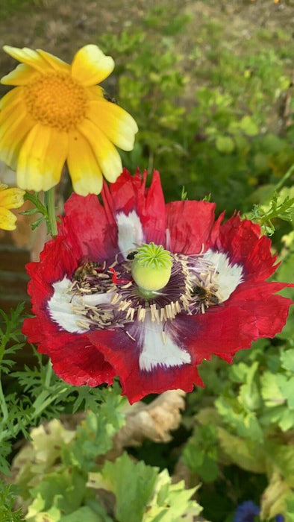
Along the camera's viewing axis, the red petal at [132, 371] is three hundred twenty-nine millimetres out.
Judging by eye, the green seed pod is three hundred thirty-five millimetres from the camera.
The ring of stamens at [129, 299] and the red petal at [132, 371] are forty-two millimetres apart.
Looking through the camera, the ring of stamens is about three hundred sixty-one millimetres away.
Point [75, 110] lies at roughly two hundred ninety-three millimetres from the camera.
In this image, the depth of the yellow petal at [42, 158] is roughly two hundred eighty-seven millimetres.
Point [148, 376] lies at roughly three hundred thirty millimetres from the camera.
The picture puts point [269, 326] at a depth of three hundred thirty-five millimetres.
